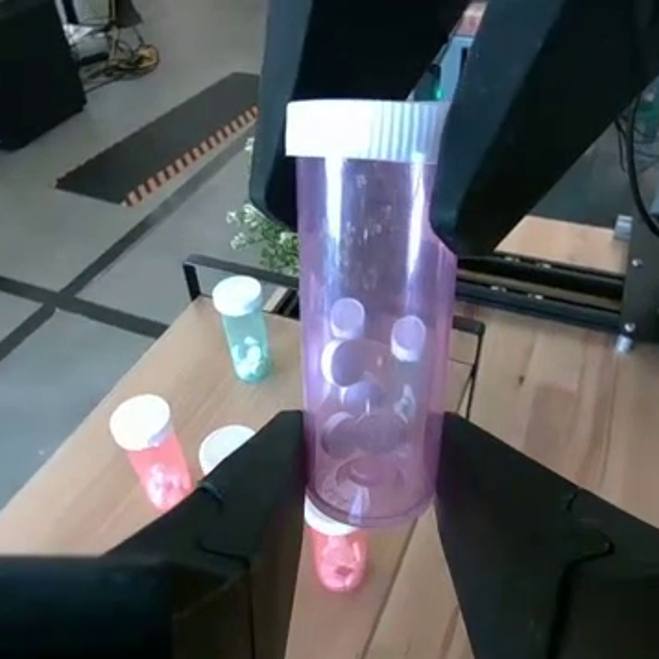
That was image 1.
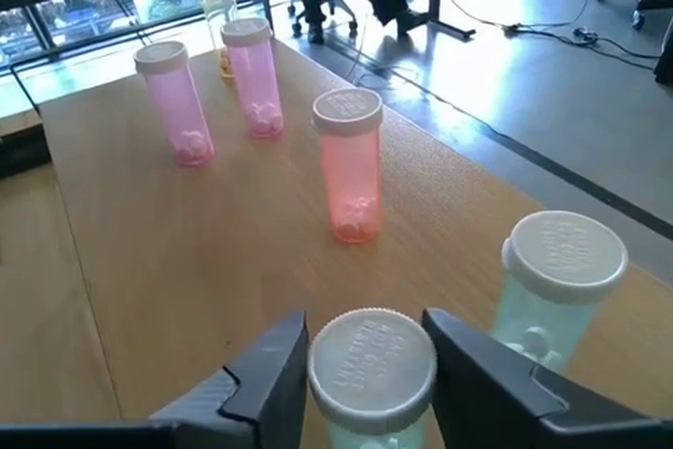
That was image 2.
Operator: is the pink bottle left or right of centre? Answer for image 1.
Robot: left
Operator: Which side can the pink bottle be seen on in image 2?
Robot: left
